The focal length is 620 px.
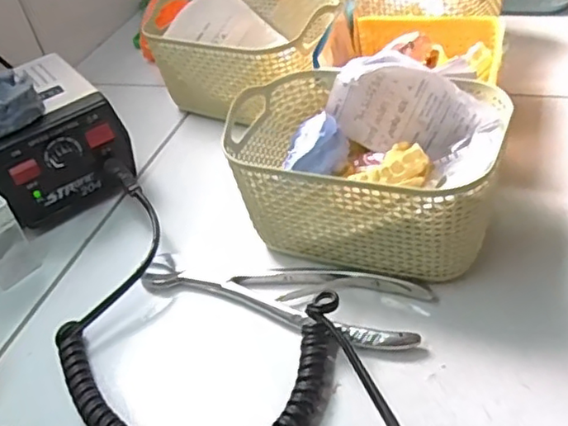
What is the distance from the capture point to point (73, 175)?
0.472 m

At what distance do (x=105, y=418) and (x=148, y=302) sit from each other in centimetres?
9.8

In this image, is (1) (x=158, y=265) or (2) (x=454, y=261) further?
(1) (x=158, y=265)

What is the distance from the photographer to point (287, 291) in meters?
0.393

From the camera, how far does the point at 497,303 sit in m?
0.365

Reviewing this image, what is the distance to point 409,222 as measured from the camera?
13.54 inches

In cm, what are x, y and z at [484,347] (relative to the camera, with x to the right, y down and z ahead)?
(11.2, 7.5, 34.5)

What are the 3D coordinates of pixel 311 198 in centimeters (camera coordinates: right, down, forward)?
(1.6, -0.8, 36.3)

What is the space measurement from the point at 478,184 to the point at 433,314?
0.085 metres

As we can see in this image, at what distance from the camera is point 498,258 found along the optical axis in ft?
1.278

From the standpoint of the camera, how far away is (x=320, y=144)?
15.93 inches

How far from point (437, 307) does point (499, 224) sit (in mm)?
79

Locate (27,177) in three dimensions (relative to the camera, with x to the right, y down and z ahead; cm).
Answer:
(-18.7, -2.6, 45.1)

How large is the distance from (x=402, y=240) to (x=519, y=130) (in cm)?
19.3

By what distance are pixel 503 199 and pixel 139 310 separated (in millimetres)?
259

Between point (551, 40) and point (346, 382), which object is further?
point (551, 40)

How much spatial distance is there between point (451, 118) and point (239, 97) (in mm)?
141

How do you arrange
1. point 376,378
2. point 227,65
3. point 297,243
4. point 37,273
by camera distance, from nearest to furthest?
point 376,378, point 297,243, point 37,273, point 227,65

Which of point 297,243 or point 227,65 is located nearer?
point 297,243

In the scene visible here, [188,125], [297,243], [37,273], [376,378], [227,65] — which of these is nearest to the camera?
[376,378]

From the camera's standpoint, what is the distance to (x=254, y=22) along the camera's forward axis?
0.552 m

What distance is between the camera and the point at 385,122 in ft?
1.429

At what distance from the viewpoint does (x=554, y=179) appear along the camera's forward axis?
439 mm
